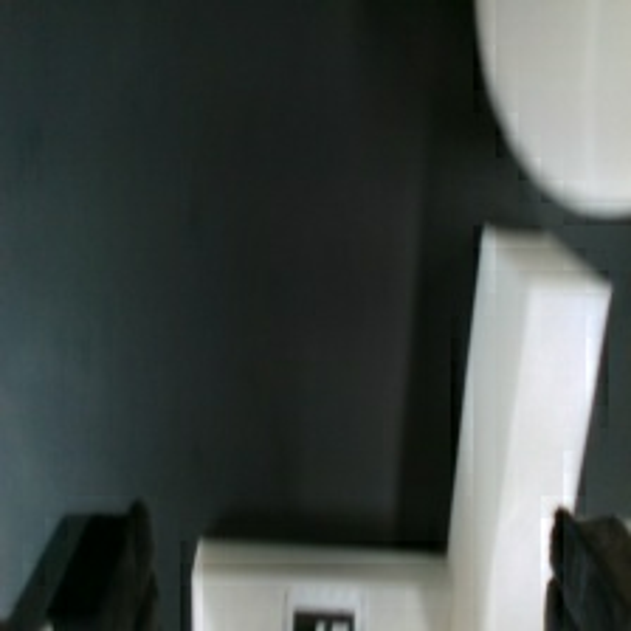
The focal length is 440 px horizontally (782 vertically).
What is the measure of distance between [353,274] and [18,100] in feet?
0.326

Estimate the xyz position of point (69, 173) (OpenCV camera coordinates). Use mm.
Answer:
(-72, -22, 129)

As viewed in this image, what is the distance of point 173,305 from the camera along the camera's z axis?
0.138m

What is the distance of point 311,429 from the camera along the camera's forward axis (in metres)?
0.148

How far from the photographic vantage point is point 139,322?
13.8cm

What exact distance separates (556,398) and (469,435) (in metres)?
0.032

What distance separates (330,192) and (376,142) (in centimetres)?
1.6

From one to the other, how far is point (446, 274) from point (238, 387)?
69 mm

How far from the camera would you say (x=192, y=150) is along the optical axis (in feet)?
0.424

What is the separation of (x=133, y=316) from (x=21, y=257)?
3.3cm

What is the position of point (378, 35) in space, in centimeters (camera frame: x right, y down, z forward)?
(1.7, -4.4, 12.5)

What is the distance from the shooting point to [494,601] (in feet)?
0.410

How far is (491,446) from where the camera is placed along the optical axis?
12.5 cm

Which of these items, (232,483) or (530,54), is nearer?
(530,54)

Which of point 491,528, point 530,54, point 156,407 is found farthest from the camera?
point 156,407

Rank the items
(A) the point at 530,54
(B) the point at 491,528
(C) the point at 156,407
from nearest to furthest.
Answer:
(A) the point at 530,54, (B) the point at 491,528, (C) the point at 156,407

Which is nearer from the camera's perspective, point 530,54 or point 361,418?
point 530,54

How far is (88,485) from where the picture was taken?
14.8cm

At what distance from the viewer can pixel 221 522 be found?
0.153 metres

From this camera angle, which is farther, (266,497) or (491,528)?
(266,497)

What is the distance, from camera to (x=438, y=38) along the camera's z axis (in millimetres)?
126

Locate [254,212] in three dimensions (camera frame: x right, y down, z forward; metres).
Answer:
(-0.020, -0.016, 0.133)

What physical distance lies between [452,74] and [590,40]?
0.046 metres
